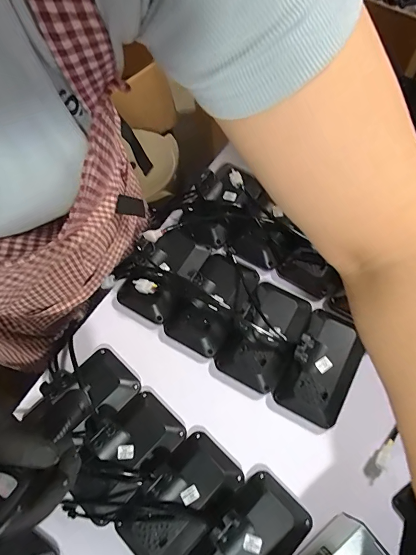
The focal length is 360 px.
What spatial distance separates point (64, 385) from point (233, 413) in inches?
9.36

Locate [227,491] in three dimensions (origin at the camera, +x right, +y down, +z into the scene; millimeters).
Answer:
(25, 276, 443)

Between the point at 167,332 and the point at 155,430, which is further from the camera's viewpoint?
the point at 167,332

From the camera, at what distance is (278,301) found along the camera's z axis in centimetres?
54.8

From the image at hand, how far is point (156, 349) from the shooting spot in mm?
549

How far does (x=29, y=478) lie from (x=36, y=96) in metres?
0.274

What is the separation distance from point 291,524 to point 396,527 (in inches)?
5.15

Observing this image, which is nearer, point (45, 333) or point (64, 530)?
point (64, 530)

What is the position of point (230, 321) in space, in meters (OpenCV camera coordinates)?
(0.034, 0.066, 0.527)

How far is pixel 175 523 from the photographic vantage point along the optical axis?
418mm

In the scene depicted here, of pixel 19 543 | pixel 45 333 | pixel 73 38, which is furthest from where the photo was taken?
pixel 45 333

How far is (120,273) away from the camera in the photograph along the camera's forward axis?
0.591 meters

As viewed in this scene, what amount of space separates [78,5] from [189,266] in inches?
17.35

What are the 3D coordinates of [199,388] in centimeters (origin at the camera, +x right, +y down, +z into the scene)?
(-1.2, 16.3, 51.5)

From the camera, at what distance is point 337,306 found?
1.792 feet

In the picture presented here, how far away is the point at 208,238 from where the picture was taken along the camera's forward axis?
61.2 cm

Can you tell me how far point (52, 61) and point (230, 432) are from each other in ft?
1.492

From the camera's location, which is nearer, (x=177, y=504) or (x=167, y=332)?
(x=177, y=504)

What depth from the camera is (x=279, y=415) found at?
1.616 ft

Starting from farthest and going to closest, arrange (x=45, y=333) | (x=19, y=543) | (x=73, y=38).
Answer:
(x=45, y=333) → (x=19, y=543) → (x=73, y=38)

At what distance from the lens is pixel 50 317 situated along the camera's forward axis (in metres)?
0.514

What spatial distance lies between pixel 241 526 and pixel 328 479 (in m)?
0.131

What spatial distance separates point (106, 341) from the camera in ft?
1.811
